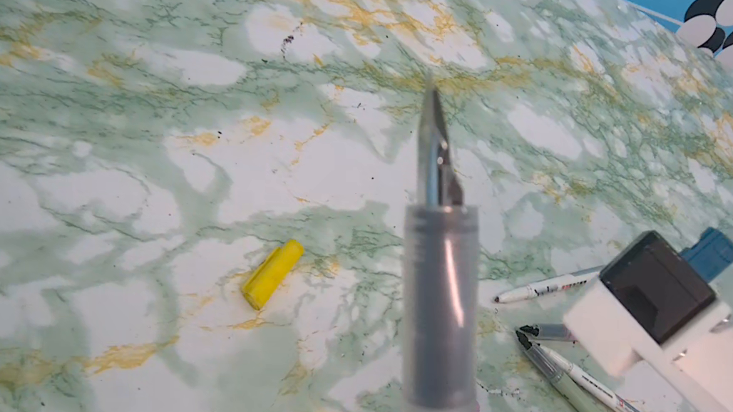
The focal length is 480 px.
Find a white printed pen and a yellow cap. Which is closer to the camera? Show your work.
White printed pen: at (528, 291), depth ≈ 35.2 cm
Yellow cap: at (267, 279), depth ≈ 25.3 cm
Comparison: 25.3 < 35.2
Closer to the camera: yellow cap
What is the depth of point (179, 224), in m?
0.25
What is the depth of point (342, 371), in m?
0.27
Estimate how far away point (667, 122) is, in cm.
55.1
